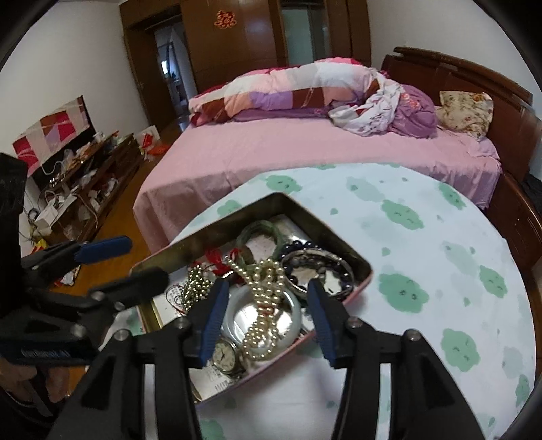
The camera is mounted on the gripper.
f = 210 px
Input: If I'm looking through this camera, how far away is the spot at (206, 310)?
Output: About 89 millimeters.
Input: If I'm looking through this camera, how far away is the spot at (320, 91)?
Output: About 810 millimeters.
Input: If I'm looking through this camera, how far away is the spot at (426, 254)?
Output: About 203 millimeters.
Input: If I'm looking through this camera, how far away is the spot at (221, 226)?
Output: About 229 millimeters.
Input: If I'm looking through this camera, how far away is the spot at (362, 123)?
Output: About 749 millimeters.
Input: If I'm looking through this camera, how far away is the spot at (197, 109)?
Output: About 1065 millimeters.
